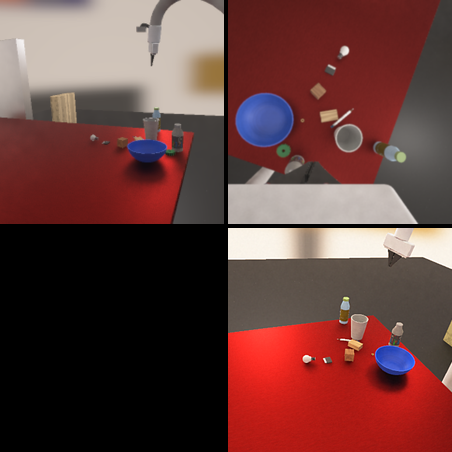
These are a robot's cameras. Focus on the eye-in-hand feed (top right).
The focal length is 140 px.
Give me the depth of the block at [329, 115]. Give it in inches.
20.4 in
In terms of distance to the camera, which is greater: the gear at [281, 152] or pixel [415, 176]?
Pixel [415, 176]
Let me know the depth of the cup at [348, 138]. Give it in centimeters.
54.1 cm
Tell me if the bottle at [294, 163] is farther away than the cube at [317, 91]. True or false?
False
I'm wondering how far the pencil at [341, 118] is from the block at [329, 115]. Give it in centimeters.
5.1 cm
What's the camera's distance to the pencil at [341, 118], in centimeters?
54.1 cm
